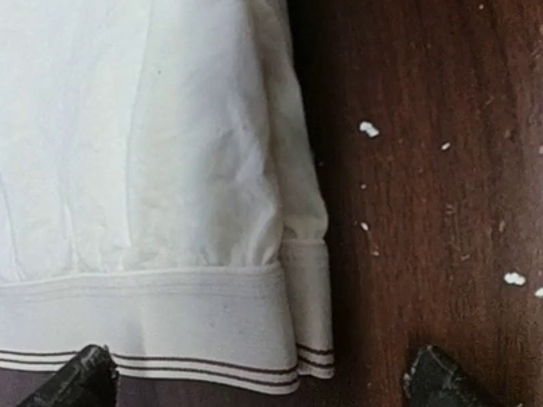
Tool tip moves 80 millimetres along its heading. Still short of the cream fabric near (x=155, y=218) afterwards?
no

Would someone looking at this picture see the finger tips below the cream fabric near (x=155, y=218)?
Yes.

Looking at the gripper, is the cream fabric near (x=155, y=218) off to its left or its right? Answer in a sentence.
Compared with the jaws, the cream fabric near (x=155, y=218) is off to the left.

